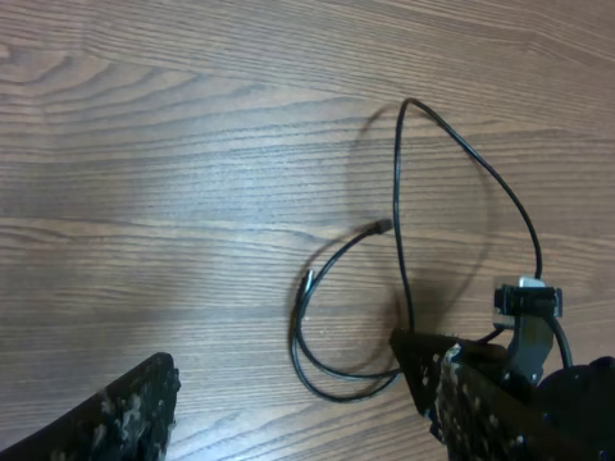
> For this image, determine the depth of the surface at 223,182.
Looks like 0.349 m.
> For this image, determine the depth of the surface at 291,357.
Looks like 0.374 m.
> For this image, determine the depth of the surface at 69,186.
Looks like 0.312 m.
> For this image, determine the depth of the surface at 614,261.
Looks like 0.506 m.
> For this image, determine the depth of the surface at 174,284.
Looks like 0.339 m.
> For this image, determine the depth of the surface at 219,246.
Looks like 0.350 m.
